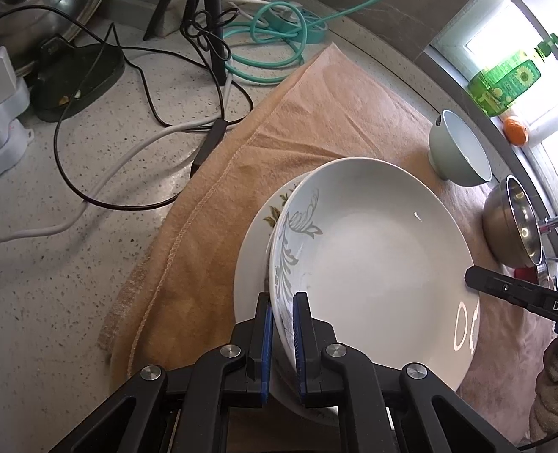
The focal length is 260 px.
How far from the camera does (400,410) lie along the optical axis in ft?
0.194

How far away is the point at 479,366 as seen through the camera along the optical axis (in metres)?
0.226

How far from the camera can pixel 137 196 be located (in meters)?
0.202

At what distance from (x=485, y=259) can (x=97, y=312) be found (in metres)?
0.456

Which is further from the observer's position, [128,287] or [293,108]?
[293,108]

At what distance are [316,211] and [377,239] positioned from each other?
0.057 m

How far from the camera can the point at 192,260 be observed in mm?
168

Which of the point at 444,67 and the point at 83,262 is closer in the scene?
the point at 83,262

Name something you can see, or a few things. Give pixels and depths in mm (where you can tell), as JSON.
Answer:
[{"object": "steel bowl", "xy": [512, 226]}, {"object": "cloth", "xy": [309, 112], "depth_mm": 248}, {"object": "floral plate", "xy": [252, 256], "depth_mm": 156}]

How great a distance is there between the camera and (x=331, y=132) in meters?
0.249

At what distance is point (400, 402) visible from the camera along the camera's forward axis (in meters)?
0.061

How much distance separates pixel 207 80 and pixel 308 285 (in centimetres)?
26.4

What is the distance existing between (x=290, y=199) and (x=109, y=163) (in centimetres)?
18.3

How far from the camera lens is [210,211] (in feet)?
0.599

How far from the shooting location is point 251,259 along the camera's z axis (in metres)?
0.155

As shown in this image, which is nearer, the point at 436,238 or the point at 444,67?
the point at 436,238

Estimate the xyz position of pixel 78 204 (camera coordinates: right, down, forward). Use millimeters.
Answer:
(-178, -20, 180)

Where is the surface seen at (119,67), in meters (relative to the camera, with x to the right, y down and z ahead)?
(-0.193, -0.193, 0.228)
